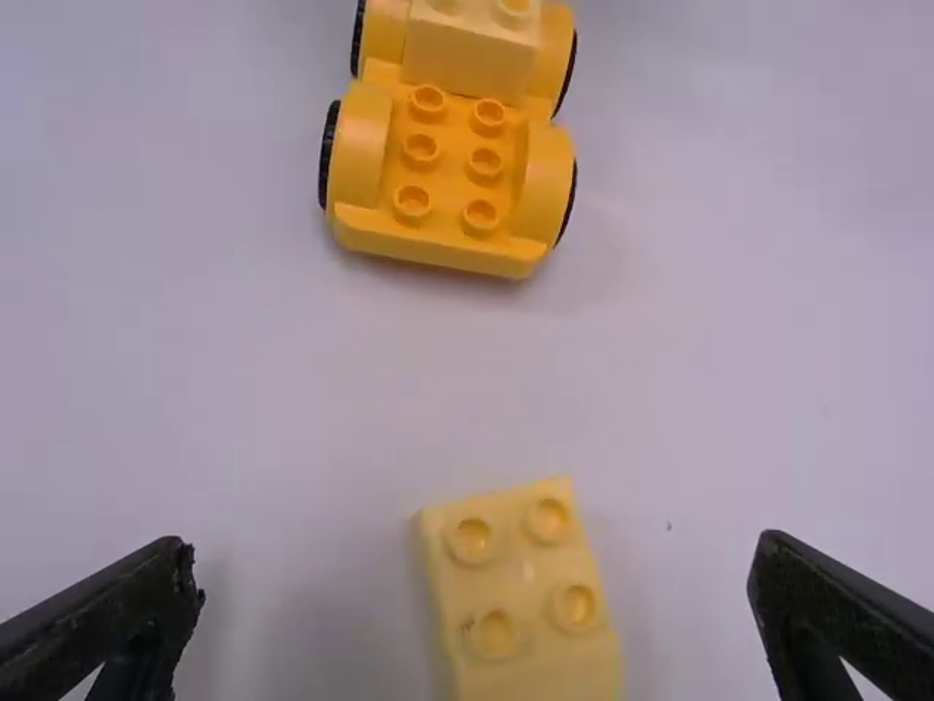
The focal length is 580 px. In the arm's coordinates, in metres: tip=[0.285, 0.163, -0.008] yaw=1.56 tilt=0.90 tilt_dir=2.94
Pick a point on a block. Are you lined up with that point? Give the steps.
Block: pixel (523, 631)
Spot straight below the gripper: (457, 572)
Gap right in the image ≈ 0.012 m
Gap up in the image ≈ -0.010 m
Image right, in the arm's axes = (cos(yaw), sin(yaw)) = (cos(1.56), sin(1.56)) = (0.011, 1.000)
Image up, in the arm's axes = (-sin(yaw), cos(yaw)) = (-1.000, 0.011)
Move = gap right × image right + gap up × image up = 0.012 × (0.011, 1.000) + (-0.010) × (-1.000, 0.011) = (0.010, 0.012) m
New position = tip + move = (0.285, 0.163) + (0.010, 0.012) = (0.295, 0.175) m
Length of the move = √(0.010² + 0.012²) = 0.016 m
Lined up (within 0.02 m)? 0.016 < 0.02, so yes
